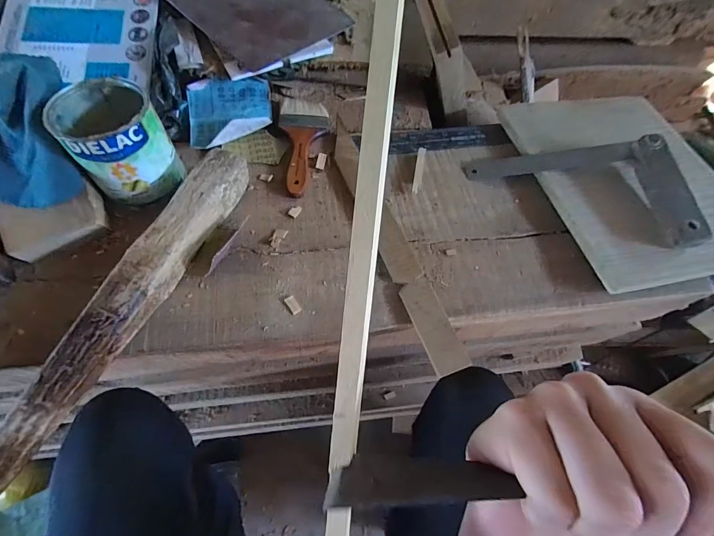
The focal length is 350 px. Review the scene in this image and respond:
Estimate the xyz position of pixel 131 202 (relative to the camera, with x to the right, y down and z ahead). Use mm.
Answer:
(-275, -80, 429)

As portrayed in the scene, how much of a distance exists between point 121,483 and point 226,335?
182mm

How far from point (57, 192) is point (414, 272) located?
0.401 m

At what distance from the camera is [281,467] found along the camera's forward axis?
2.770 ft

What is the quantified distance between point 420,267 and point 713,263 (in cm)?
33.2

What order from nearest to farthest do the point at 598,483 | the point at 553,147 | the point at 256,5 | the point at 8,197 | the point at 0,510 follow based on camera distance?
the point at 598,483, the point at 8,197, the point at 553,147, the point at 256,5, the point at 0,510

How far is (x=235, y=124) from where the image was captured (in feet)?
1.601

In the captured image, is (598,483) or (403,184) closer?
(598,483)

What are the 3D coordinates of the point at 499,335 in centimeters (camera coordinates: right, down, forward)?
(19.0, 8.9, 46.7)

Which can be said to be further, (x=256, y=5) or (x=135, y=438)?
(x=256, y=5)

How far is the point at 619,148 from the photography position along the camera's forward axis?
0.466 meters

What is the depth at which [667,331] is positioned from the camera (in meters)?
0.771

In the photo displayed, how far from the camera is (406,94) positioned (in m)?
0.571

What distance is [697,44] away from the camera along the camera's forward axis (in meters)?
0.931

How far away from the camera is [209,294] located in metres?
0.390

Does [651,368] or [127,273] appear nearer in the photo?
[127,273]

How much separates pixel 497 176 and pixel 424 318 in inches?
9.45

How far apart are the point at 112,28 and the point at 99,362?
0.482 m

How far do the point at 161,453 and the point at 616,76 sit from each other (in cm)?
123.0

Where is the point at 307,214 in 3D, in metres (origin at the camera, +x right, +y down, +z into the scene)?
(-0.063, -0.068, 0.445)

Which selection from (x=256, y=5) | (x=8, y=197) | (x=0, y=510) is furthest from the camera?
(x=0, y=510)

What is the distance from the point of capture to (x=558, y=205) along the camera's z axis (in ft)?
1.476

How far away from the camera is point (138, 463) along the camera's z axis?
0.373m
